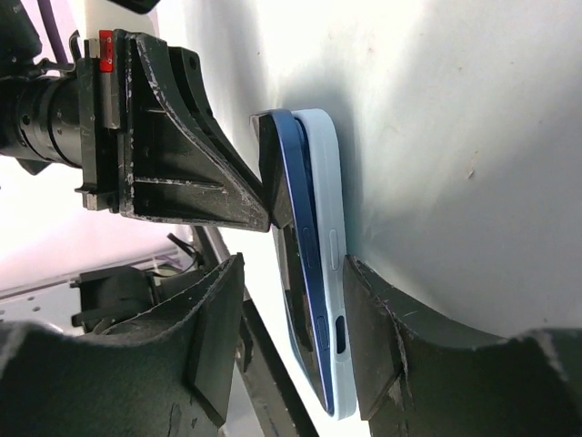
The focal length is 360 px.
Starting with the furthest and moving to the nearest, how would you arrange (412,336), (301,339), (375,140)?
(301,339) → (375,140) → (412,336)

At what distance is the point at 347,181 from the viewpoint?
154mm

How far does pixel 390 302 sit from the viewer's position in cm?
9.2

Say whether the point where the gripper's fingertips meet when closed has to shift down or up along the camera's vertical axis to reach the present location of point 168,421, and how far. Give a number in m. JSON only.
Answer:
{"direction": "down", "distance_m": 0.022}

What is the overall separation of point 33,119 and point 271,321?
0.720 ft

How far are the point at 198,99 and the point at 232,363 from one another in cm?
16.6

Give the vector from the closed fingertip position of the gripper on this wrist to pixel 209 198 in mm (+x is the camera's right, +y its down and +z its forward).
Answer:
(-48, -30, 54)

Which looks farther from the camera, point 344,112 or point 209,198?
point 209,198

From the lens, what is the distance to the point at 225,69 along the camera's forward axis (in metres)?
0.266

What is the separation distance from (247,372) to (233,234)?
0.164 meters

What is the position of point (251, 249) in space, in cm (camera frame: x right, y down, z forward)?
(-3.7, 2.5, 30.5)

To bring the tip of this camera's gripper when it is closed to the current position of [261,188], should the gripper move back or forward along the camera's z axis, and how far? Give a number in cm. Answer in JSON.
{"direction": "forward", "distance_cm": 5.7}

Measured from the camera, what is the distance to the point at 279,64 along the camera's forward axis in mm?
187

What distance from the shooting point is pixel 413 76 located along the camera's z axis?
109mm

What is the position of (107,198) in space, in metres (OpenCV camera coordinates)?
(-0.106, -0.012, 0.199)

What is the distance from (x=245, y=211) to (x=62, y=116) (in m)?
0.122

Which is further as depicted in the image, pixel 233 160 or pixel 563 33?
pixel 233 160

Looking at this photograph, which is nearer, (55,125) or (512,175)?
(512,175)

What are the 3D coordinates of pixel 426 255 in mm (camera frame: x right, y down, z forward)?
(45, 12, 120)

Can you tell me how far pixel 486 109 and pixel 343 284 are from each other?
3.14 inches

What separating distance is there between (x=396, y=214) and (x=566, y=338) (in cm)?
9.8

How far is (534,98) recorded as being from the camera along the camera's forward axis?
7.9cm

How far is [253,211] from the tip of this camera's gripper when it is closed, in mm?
59

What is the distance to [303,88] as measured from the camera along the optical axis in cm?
17.1

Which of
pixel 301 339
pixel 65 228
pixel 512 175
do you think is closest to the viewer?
pixel 512 175

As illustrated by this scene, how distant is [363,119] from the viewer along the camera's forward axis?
0.443ft

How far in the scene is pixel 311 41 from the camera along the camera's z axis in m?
0.155
